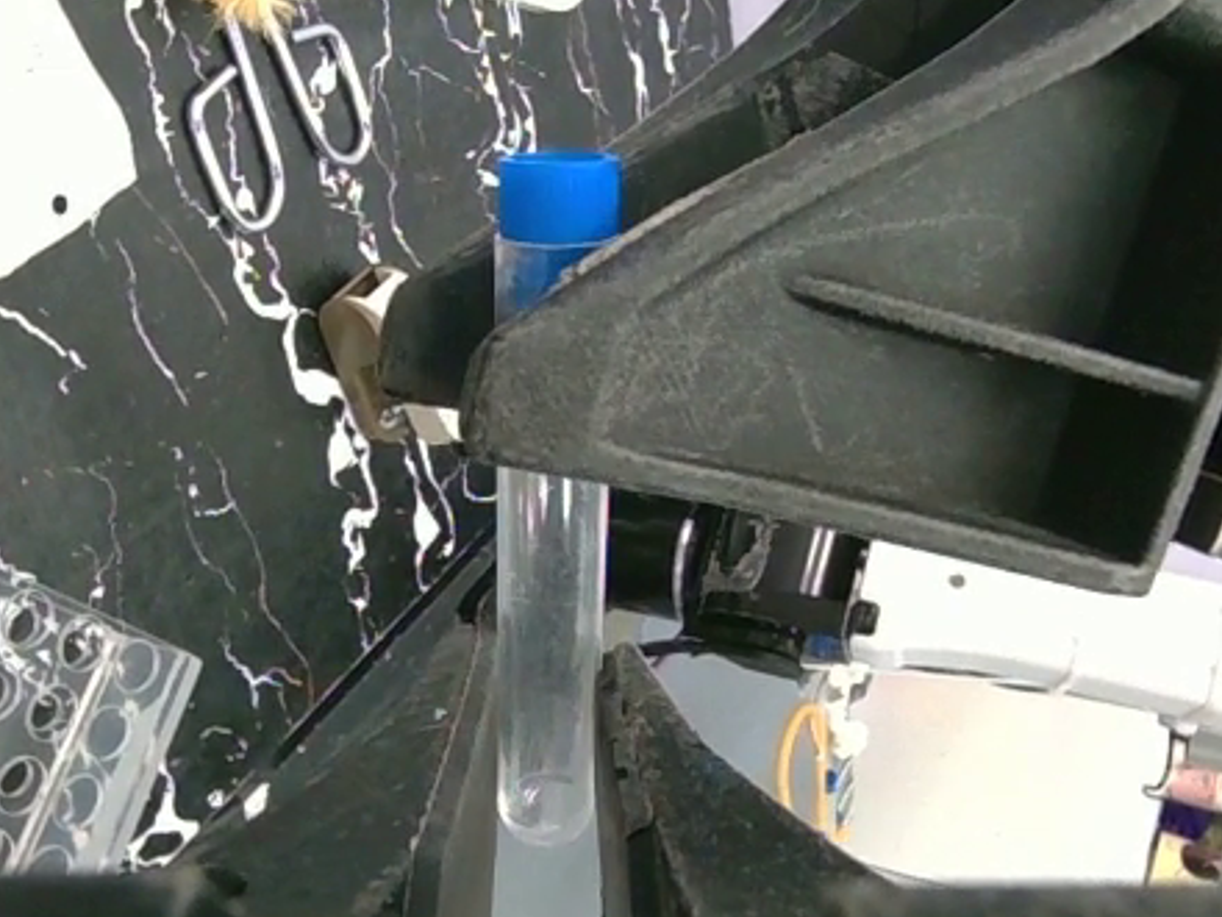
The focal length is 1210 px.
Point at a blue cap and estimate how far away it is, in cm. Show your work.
Pixel: (562, 187)
Edges: (501, 197), (620, 197)
Size in the image = 620 - 501 = 119 px
True size: about 1.2 cm
Distance from the camera = focal length * true size / size in the image = 1210 * 1.2 / 119 = 12.2 cm
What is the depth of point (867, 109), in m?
0.116
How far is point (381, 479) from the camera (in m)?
0.457
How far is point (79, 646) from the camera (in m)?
0.346
